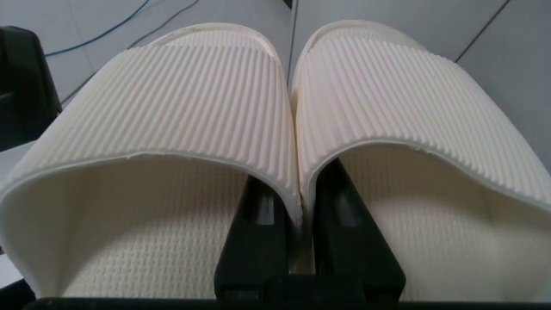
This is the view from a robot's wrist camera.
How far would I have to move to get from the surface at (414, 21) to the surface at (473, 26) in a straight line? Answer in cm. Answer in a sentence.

I'd say 9.2 centimeters.

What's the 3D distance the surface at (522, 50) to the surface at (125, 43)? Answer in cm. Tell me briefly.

97.7 centimeters or so.

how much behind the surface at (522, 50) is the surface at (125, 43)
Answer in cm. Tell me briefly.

54.6 centimeters.

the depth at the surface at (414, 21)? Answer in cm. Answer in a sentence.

Its depth is about 45.1 centimeters.

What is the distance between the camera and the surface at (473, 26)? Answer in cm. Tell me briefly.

Close to 38.2 centimeters.

